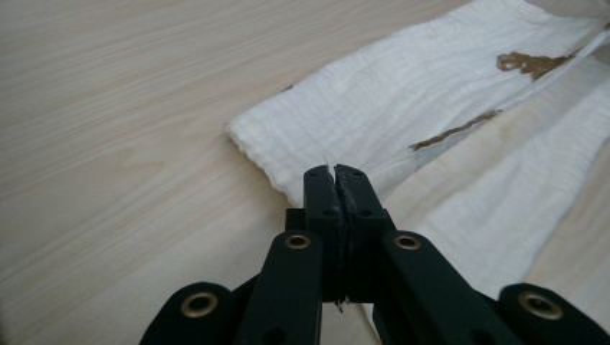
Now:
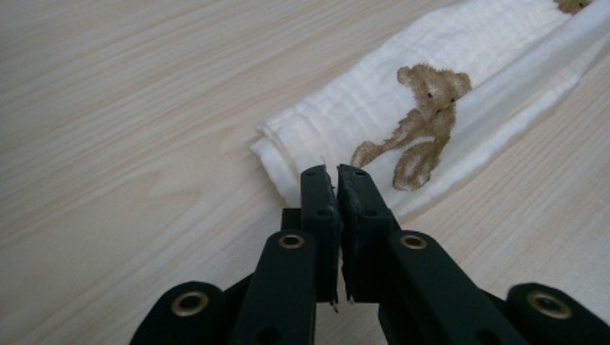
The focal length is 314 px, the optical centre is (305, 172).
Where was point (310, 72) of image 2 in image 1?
[257, 81]
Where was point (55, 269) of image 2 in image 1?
[42, 217]
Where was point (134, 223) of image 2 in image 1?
[109, 185]
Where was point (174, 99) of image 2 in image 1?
[146, 96]
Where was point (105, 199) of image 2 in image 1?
[85, 167]
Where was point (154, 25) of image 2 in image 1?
[131, 37]
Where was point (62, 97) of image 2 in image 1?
[48, 89]
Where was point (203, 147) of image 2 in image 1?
[168, 132]
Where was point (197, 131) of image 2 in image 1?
[164, 120]
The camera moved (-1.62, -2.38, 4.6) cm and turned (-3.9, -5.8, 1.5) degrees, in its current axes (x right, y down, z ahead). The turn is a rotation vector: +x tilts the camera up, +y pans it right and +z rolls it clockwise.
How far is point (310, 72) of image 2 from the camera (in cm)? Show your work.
Same point in image 1: (257, 81)
Lens distortion: small
Corrected for the turn = (257, 81) rotated by (3.9, 5.8, -1.5) degrees = (286, 59)
Disparity in x = 286 − 310 = -24 px
Pixels from centre = 286 − 305 = -19 px
Depth = (focal length × move right − pixels from centre × move ahead) / disparity = (314 × (-1.62) − (-19) × 4.6) / (-24) = (-508.68 − (-87.4)) / (-24) = -421.28 / (-24) = 17.6 cm
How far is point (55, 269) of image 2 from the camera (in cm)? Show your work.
Same point in image 1: (42, 217)
Lens distortion: small
Corrected for the turn = (42, 217) rotated by (3.9, 5.8, -1.5) degrees = (95, 199)
Disparity in y = 199 − 269 = -70 px
Pixels from centre = 199 − 172 = 27 px
Depth = (focal length × move down − pixels from centre × move ahead) / disparity = (314 × (-2.38) − 27 × 4.6) / (-70) = (-747.32 − 124.2) / (-70) = -871.52 / (-70) = 12.5 cm
